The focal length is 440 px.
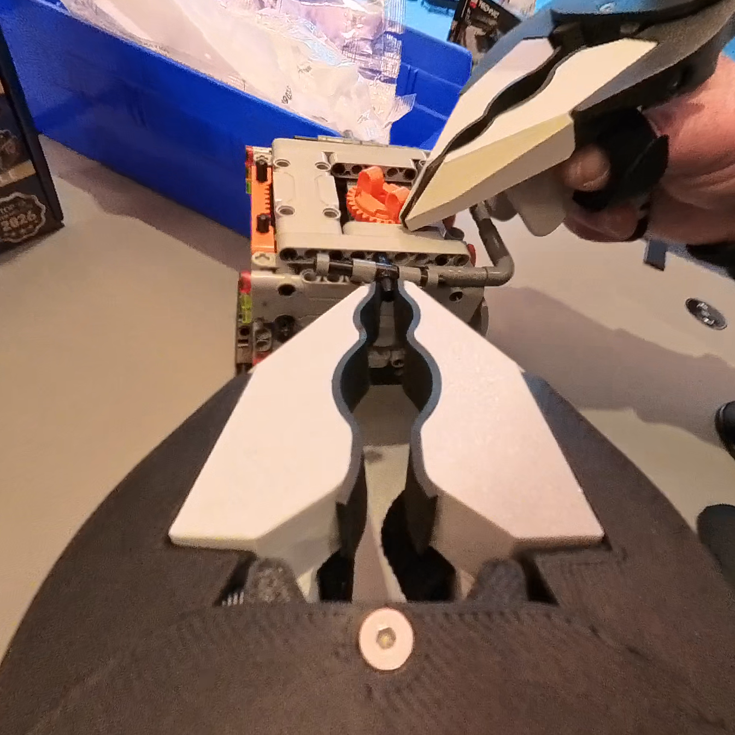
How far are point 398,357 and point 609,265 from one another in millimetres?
282

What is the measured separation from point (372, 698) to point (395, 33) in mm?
406

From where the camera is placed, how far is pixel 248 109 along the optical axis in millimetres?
213

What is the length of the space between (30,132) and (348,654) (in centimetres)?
29.1

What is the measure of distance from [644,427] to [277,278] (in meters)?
0.242

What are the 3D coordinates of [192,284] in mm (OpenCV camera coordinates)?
(-105, -52, 268)

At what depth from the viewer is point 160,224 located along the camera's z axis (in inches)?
11.54

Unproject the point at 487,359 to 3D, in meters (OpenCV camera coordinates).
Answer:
(0.027, -0.002, 0.098)

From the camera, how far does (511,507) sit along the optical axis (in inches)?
2.69

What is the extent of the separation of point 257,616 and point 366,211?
0.493 feet

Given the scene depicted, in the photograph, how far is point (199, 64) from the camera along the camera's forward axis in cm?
22.9

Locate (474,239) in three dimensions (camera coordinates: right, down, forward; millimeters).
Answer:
(88, -107, 350)

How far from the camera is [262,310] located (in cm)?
16.0

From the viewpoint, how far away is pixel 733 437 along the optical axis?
0.269 m

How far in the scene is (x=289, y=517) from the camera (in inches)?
2.70

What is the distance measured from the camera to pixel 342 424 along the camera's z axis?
0.083m

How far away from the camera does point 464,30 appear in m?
1.408
